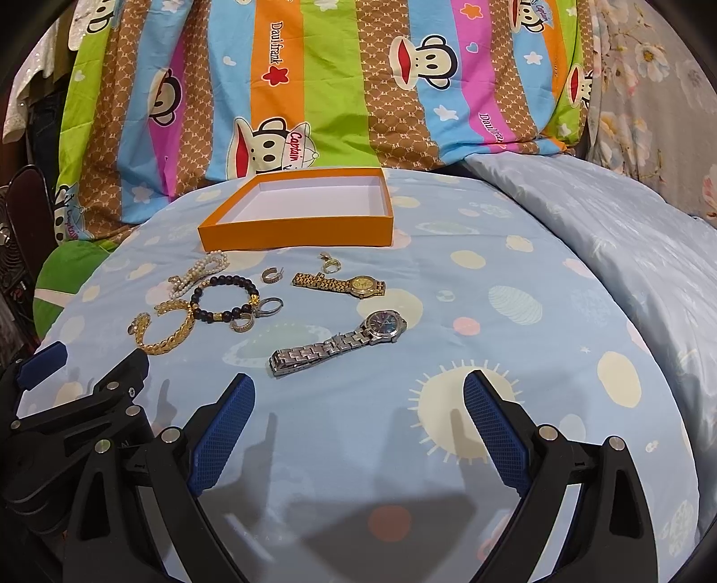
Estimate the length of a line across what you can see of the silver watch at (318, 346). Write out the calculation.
Actual size ≈ 9.4 cm
Endpoints: (268, 362), (405, 320)
Apparent size = √((405 − 268)² + (362 − 320)²) = 143 px
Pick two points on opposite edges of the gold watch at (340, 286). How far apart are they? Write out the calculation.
Actual size ≈ 7.8 cm
Endpoints: (291, 283), (385, 289)
Apparent size = √((385 − 291)² + (289 − 283)²) = 94 px
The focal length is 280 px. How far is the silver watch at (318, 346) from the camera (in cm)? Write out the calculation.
Depth = focal length × actual size / apparent size = 280 × 9.4 / 143 = 18.4 cm
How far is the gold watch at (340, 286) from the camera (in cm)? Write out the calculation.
Depth = focal length × actual size / apparent size = 280 × 7.8 / 94 = 23.2 cm
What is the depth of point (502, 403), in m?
0.086
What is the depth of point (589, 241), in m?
0.247
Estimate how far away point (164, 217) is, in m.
0.384
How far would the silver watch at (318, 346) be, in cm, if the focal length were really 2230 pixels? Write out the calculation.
Depth = focal length × actual size / apparent size = 2230 × 9.4 / 143 = 146.6 cm
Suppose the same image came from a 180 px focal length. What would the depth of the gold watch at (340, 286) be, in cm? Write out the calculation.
Depth = focal length × actual size / apparent size = 180 × 7.8 / 94 = 14.9 cm
